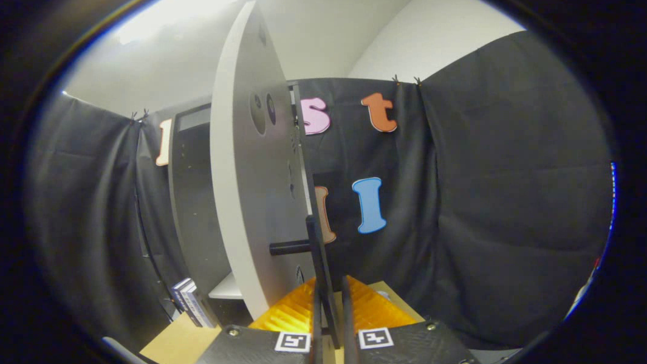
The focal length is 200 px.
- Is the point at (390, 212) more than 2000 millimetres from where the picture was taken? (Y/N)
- N
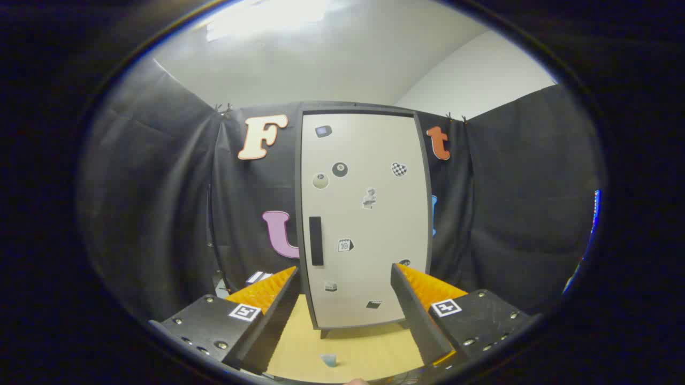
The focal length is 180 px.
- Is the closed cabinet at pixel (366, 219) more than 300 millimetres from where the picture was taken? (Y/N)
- Y
